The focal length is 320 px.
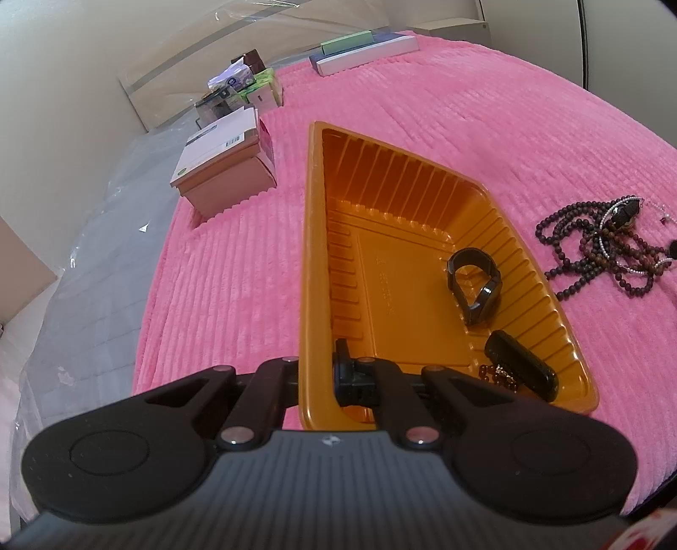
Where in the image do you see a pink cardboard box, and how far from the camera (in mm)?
[228, 165], 470 mm

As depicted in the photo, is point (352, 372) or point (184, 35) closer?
point (352, 372)

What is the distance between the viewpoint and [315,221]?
6.35 inches

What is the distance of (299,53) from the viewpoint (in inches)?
55.92

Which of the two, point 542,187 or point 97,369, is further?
point 97,369

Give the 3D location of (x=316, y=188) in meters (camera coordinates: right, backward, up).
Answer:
(-0.011, -0.185, 0.051)

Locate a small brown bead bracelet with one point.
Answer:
(497, 374)

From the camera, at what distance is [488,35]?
1.324m

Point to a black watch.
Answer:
[475, 288]

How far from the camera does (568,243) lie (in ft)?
0.873

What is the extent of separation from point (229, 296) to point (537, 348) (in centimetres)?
34.2

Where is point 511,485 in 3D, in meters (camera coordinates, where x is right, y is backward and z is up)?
(0.032, -0.040, -0.039)

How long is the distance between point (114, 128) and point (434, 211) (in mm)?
1691

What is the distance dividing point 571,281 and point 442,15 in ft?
6.937

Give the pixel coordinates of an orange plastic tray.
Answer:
(315, 236)

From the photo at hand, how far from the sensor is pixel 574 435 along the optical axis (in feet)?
0.158

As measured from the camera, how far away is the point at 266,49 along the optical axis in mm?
1404

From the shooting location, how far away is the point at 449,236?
32.6cm

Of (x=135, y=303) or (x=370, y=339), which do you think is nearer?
(x=370, y=339)

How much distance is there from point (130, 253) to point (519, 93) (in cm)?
89.3

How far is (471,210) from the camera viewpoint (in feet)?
1.029
